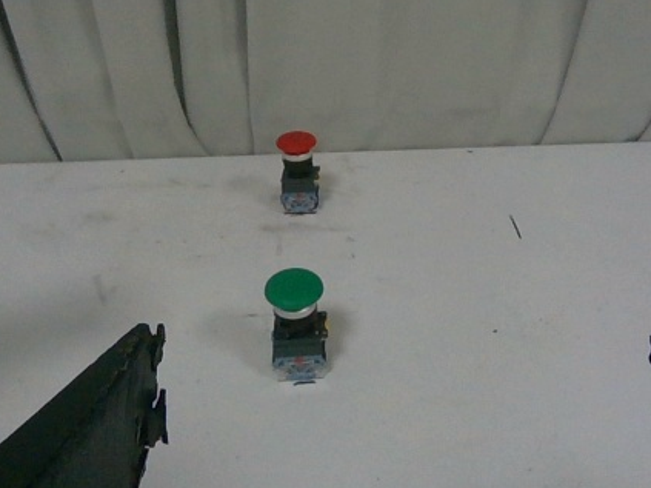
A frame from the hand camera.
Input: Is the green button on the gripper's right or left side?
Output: Left
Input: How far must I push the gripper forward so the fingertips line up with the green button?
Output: 0.233 m
